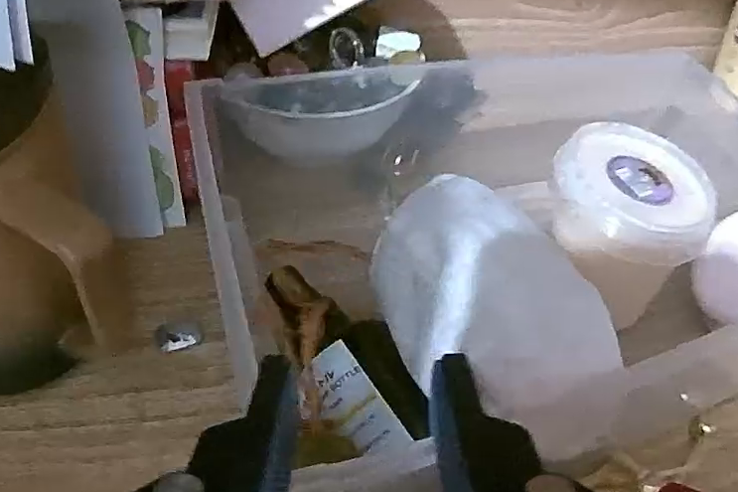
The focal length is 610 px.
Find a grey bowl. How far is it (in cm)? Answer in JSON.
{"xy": [318, 120], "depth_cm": 25.4}
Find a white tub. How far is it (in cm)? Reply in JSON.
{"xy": [636, 185], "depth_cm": 21.3}
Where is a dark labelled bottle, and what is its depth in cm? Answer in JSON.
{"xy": [353, 389], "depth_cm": 17.0}
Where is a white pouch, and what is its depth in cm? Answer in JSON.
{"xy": [487, 284], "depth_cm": 14.4}
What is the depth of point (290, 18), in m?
0.26
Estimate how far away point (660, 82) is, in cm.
29.2
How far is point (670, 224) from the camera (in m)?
0.20
